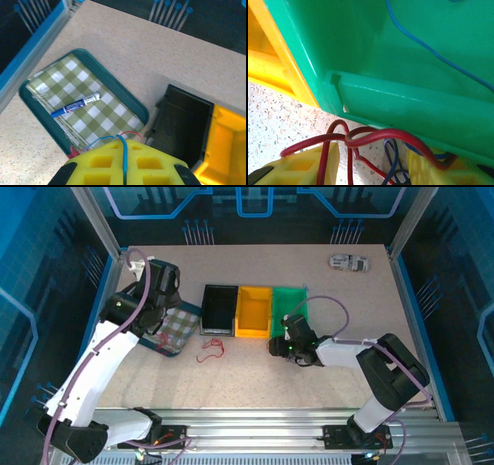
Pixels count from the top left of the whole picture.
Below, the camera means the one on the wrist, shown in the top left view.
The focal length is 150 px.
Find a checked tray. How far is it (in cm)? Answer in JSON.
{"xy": [126, 96], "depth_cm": 42.0}
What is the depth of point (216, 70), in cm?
49.3
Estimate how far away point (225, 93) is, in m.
0.46
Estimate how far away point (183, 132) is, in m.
0.40
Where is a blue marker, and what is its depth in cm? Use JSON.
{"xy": [75, 105], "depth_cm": 37.4}
